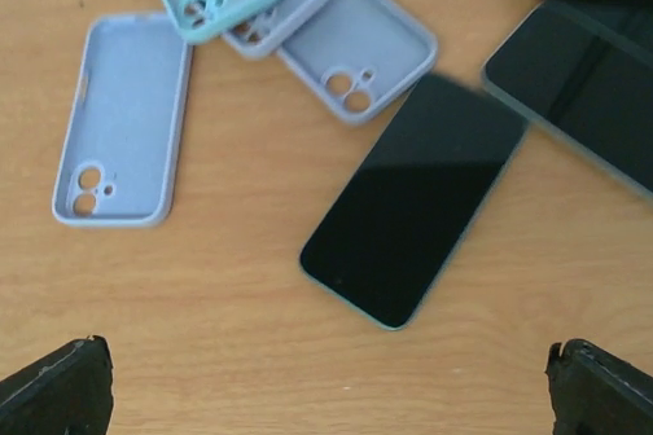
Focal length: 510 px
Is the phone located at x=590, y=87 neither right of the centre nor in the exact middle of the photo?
no
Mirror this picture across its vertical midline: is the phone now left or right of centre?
left
